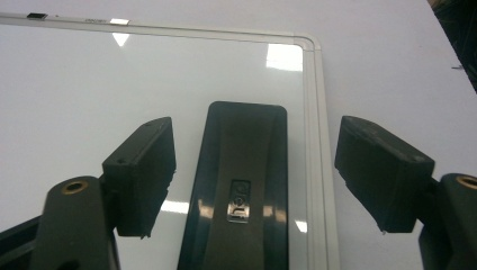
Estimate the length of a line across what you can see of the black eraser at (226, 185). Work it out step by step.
Real size ≈ 5.0 cm
Endpoints: (194, 185), (287, 185)
Size in the image = 287 - 194 = 93 px
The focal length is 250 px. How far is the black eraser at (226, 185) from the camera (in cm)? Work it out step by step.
Distance from the camera = focal length * real size / size in the image = 250 * 5.0 / 93 = 13.4 cm
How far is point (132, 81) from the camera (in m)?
0.216
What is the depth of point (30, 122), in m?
0.193
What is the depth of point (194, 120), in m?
0.194
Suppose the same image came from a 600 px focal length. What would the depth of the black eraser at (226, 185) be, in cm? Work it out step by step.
Distance from the camera = focal length * real size / size in the image = 600 * 5.0 / 93 = 32.3 cm
